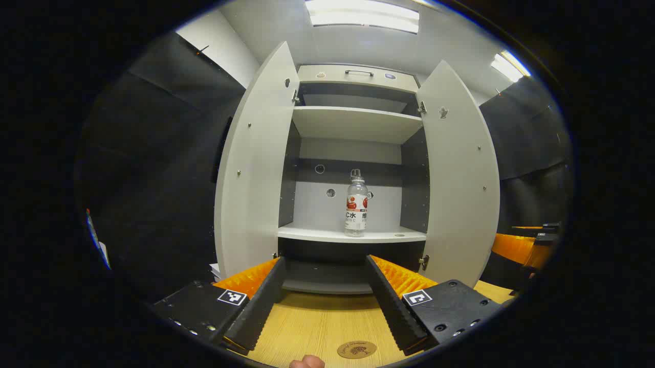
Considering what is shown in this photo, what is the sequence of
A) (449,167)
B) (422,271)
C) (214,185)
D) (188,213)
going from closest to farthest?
(449,167)
(422,271)
(188,213)
(214,185)

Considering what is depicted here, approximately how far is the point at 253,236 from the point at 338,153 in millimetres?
552

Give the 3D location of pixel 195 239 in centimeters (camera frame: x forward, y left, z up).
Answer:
(67.1, 76.4, -35.0)

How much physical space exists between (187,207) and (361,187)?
88.8cm

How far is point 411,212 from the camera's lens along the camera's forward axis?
58.1 centimetres

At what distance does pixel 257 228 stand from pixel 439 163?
0.510m

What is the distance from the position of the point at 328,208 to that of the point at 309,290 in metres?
0.391

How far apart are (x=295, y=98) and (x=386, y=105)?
0.402 m

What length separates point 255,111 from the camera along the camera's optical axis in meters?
0.249

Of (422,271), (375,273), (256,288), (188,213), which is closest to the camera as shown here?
(256,288)

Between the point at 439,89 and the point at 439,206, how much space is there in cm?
40.7

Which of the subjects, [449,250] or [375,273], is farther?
[449,250]

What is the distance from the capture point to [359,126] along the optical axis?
1.913 ft

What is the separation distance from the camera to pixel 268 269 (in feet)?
0.413

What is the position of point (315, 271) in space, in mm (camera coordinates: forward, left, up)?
(565, 43, -377)

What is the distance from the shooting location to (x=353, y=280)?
498 mm

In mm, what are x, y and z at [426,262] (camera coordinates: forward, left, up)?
(387, -308, -266)

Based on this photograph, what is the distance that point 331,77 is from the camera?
504 mm

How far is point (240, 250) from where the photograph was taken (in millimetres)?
231

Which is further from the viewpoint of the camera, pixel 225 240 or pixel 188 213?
pixel 188 213

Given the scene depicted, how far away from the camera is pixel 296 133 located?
621 mm

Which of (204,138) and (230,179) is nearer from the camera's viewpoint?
(230,179)

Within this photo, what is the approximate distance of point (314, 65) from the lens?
1.711ft
